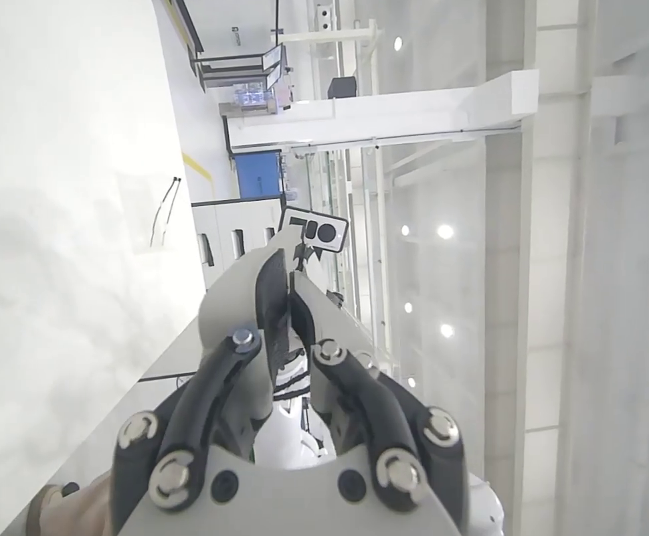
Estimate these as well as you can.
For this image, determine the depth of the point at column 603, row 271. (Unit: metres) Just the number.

2.716

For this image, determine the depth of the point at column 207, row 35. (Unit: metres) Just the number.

2.857

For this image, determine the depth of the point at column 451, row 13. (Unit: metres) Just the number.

3.414

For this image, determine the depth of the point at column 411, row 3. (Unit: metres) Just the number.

3.930

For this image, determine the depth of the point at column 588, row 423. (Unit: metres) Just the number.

2.949

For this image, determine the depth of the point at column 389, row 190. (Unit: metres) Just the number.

5.051

